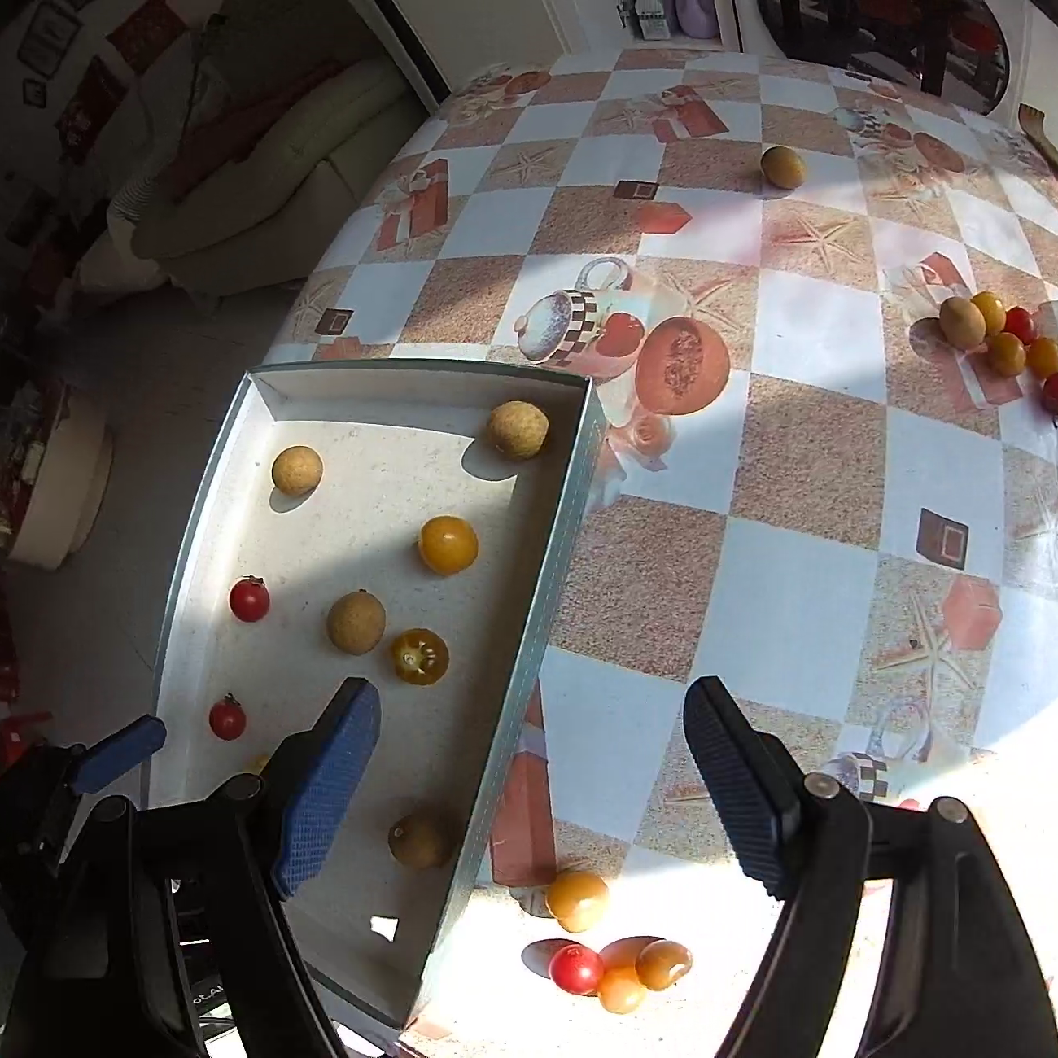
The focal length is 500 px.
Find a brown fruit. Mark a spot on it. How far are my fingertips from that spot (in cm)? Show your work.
Where the fingertips would meet: at (534, 693), depth: about 12.9 cm
Brown fruit: at (518, 427), depth: about 19.2 cm
Forward = object depth - fingertip depth = 19.2 - 12.9 = 6.3 cm
Right of the fingertips: about -0.6 cm
Down from the fingertips: about -8.7 cm
Total distance = sqrt(forward^2 + right^2 + down^2) = sqrt(6.3^2 + (-0.6)^2 + (-8.7)^2) = 10.8 cm
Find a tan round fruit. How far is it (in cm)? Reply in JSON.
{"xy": [355, 622], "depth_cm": 19.7}
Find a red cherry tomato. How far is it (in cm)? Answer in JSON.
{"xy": [576, 968], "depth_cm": 14.5}
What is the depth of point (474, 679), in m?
0.199
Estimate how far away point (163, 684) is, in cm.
23.0
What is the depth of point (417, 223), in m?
0.284
